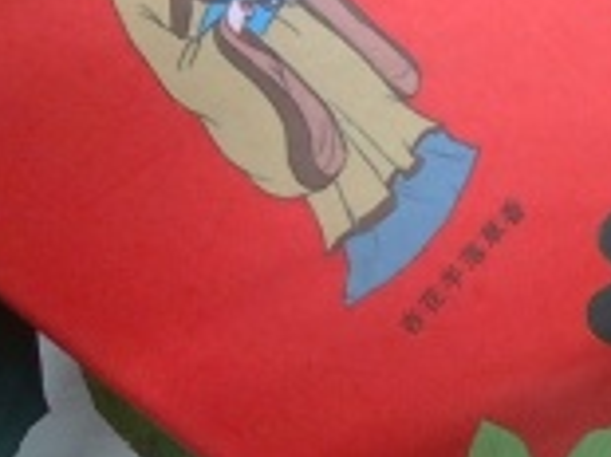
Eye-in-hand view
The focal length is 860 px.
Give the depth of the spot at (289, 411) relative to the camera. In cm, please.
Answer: Approx. 8.0 centimeters
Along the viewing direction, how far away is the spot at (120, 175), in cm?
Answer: Approx. 7.4 centimeters
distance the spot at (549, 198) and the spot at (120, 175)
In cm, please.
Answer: Approx. 4.0 centimeters
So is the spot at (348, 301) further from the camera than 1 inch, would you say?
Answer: Yes
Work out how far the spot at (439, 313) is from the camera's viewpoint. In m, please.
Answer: Approx. 0.081 meters
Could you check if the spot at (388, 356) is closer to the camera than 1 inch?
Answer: No
